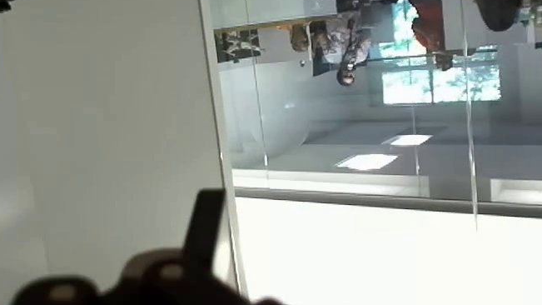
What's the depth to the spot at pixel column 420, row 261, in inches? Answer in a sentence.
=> From the lens, the spot at pixel column 420, row 261 is about 160.2 inches away.
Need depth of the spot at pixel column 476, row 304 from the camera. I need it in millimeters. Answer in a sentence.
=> The spot at pixel column 476, row 304 has a depth from the camera of 3868 millimeters.
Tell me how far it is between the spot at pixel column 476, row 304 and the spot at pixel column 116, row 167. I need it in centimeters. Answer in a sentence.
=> Taking depth into account, the spot at pixel column 476, row 304 and the spot at pixel column 116, row 167 are 284.9 centimeters apart.
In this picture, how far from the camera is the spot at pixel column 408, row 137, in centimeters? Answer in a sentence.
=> The spot at pixel column 408, row 137 appears at a camera distance of 439.2 centimeters.
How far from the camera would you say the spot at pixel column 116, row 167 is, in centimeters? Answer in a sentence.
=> The range from the camera to the spot at pixel column 116, row 167 is 182.0 centimeters.
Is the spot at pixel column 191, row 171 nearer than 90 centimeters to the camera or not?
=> no
